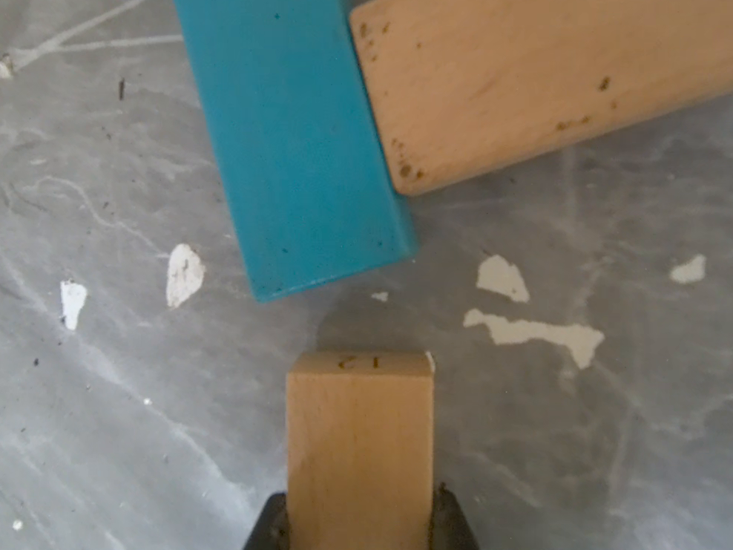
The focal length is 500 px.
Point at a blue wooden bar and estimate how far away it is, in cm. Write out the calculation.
Pixel: (271, 42)
Edges: (186, 49), (350, 5)
Span in pixels = √((350 − 186)² + (49 − 5)²) = 170 px
Real span ≈ 3.0 cm
Distance = focal length × real span ÷ span in pixels = 500 × 3.0 ÷ 170 = 8.8 cm
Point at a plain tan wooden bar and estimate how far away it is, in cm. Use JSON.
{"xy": [359, 412], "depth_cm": 8.2}
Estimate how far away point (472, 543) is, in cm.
8.1
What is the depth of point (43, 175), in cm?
11.5
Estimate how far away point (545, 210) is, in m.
0.090
